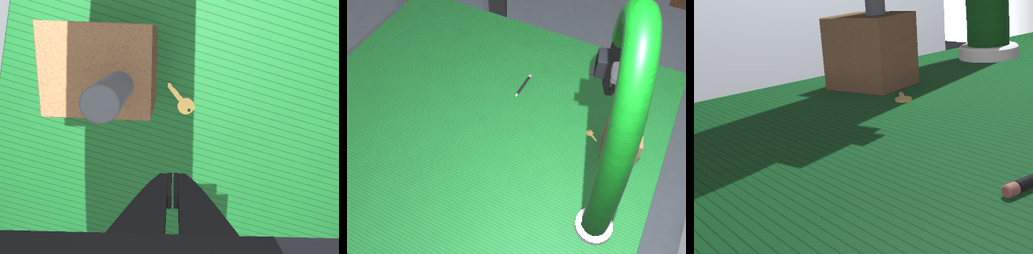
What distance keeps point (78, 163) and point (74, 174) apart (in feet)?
0.054

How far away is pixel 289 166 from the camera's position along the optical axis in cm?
34.8

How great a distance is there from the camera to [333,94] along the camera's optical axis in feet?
1.048

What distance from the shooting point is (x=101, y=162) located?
34.8 cm

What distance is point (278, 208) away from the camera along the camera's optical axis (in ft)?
1.202

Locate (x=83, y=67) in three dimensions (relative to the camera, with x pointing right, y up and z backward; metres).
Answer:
(-0.069, 0.047, -0.221)

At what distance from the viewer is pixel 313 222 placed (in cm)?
37.2

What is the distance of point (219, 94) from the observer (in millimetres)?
320

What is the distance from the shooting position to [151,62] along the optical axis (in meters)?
0.220

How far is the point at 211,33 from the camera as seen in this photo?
11.78 inches

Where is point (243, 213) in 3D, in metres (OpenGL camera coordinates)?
(0.095, -0.111, -0.369)

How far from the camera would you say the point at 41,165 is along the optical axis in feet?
1.146

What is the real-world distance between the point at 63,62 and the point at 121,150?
0.488 feet

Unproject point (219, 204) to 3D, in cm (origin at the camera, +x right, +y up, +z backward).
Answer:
(6.4, -9.8, -36.5)
